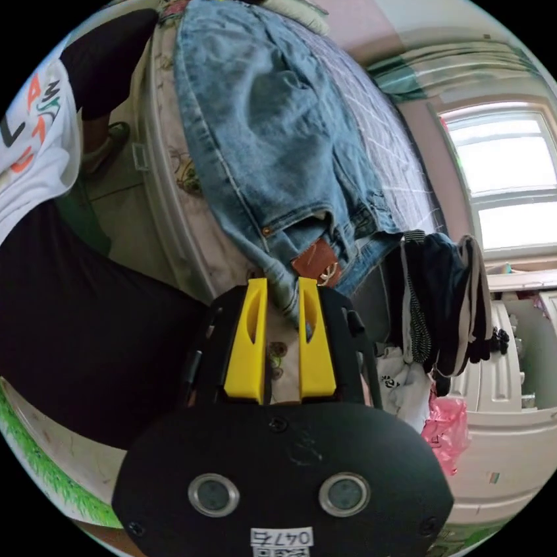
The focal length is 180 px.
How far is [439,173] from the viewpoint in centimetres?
118.6

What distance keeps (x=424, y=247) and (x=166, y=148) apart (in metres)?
0.468

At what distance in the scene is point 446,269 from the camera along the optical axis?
0.269m

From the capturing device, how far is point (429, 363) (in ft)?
1.065

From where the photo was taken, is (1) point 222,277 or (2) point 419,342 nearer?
(1) point 222,277

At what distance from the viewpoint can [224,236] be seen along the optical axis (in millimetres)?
187

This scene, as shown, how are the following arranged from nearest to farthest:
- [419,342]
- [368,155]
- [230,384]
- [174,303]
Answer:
[230,384] → [174,303] → [419,342] → [368,155]

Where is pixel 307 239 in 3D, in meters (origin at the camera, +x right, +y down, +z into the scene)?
(0.034, -0.045, 0.211)

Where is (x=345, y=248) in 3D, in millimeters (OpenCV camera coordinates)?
(91, -42, 242)

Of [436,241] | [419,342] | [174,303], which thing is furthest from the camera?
[419,342]

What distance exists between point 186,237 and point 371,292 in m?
0.350

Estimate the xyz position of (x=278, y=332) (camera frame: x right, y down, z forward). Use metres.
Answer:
(0.000, 0.065, 0.218)

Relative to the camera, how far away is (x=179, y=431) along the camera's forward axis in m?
0.040

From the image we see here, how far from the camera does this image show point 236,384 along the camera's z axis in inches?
2.40

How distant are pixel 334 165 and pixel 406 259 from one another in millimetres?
261

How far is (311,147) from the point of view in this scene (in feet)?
0.687

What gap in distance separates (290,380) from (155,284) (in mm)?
200

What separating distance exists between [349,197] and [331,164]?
67 mm

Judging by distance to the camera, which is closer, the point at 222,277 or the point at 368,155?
the point at 222,277

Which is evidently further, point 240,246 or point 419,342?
point 419,342

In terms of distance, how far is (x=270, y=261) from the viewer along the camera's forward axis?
0.180 meters

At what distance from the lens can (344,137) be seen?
1.104 ft

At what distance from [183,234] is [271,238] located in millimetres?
99
